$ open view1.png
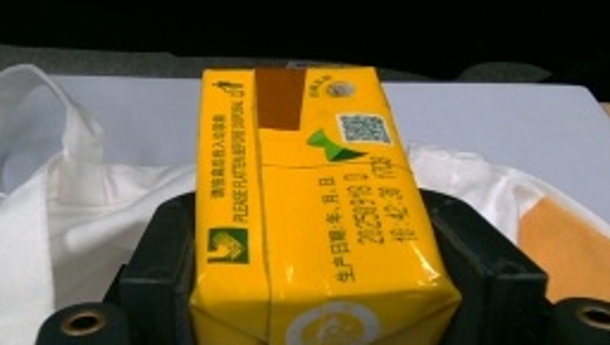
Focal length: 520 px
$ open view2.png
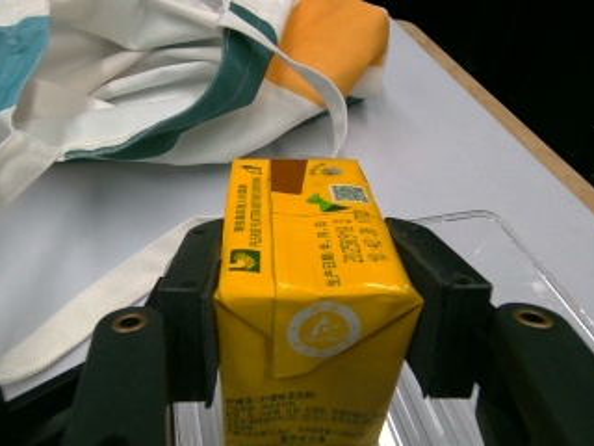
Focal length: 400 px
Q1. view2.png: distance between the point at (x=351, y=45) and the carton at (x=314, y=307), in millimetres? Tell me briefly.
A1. Somewhere around 298 millimeters.

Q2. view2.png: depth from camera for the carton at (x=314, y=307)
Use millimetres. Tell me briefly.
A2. 67 millimeters, roughly.

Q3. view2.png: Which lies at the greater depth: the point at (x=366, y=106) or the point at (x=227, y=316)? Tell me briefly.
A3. The point at (x=366, y=106), I'd say.

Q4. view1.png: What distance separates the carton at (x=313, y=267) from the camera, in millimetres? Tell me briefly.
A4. About 66 millimeters.

